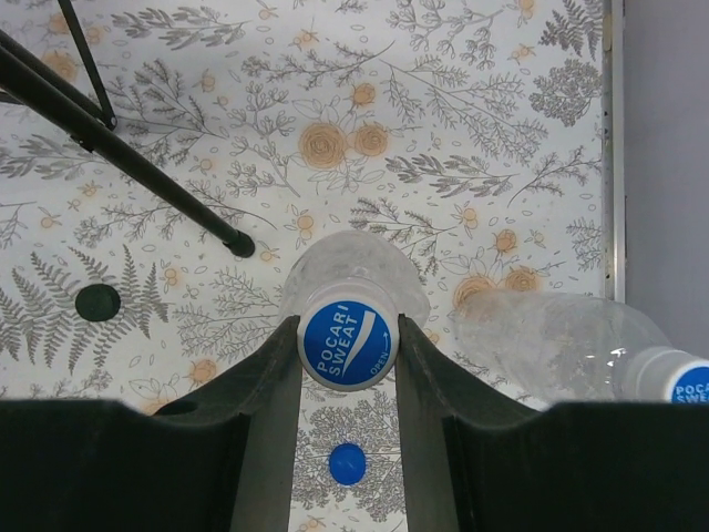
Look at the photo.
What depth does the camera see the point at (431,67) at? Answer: 37 cm
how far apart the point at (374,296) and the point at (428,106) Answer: 29 cm
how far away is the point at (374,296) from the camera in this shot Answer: 13 cm
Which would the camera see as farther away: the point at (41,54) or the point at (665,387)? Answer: The point at (41,54)
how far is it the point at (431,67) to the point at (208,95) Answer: 19 cm
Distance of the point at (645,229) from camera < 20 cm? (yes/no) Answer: No
